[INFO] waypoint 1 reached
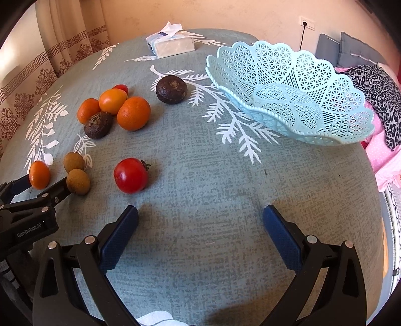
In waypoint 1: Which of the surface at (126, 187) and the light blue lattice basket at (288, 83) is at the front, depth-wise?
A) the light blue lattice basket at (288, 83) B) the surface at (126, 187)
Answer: B
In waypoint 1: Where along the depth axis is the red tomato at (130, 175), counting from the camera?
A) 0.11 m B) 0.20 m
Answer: A
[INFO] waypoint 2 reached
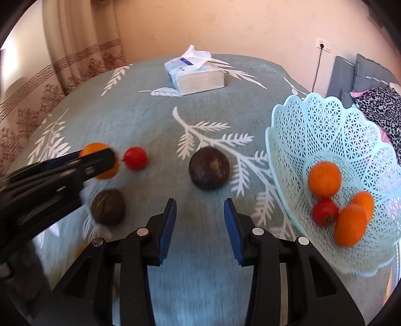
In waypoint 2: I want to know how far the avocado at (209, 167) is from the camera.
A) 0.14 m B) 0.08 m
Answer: A
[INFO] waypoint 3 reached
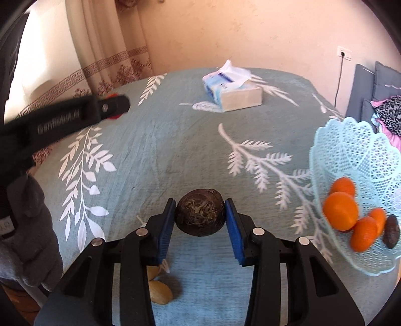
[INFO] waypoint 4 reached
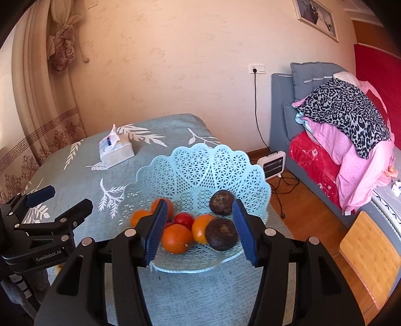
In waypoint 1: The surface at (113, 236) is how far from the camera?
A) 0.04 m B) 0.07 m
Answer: B
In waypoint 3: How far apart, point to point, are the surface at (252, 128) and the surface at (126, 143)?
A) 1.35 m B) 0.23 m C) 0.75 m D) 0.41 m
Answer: B
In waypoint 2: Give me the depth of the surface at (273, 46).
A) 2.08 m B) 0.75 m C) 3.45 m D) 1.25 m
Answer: B
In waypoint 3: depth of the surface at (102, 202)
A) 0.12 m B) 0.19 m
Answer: B
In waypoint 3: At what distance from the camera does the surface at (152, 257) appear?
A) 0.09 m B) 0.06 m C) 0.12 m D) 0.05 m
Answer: B
